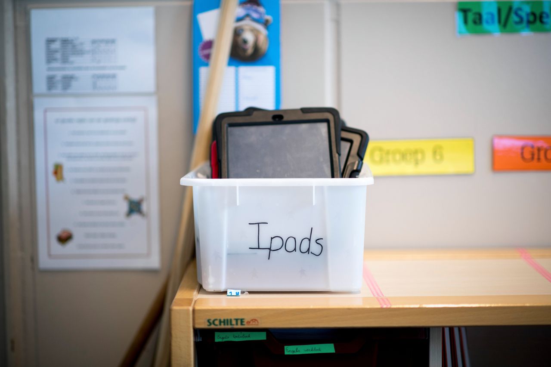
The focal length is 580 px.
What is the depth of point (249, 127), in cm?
85.2
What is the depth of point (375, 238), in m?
1.031
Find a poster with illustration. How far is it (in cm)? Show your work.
Pixel: (96, 182)
Opposite edges: (93, 97), (100, 268)
Size in pixels = √((100 − 93)² + (268 − 97)²) = 171 px
Physical size ≈ 30.1 cm
Depth = focal length × physical size ÷ size in pixels = 580 × 30.1 ÷ 171 = 102.1 cm
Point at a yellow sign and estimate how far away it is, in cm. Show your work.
Pixel: (421, 156)
Opposite edges: (363, 158), (474, 155)
Size in pixels = √((474 − 363)² + (158 − 155)²) = 111 px
Physical size ≈ 19.3 cm
Depth = focal length × physical size ÷ size in pixels = 580 × 19.3 ÷ 111 = 100.8 cm
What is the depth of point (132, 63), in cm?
100.7
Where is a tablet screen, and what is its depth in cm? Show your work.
Pixel: (279, 150)
Opposite edges: (227, 151), (329, 150)
Size in pixels = √((329 − 227)² + (151 − 150)²) = 102 px
Physical size ≈ 14.8 cm
Depth = focal length × physical size ÷ size in pixels = 580 × 14.8 ÷ 102 = 84.2 cm
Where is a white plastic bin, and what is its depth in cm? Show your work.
Pixel: (279, 231)
Opposite edges: (195, 228), (362, 235)
Size in pixels = √((362 − 195)² + (235 − 228)²) = 167 px
Physical size ≈ 21.9 cm
Depth = focal length × physical size ÷ size in pixels = 580 × 21.9 ÷ 167 = 76.1 cm
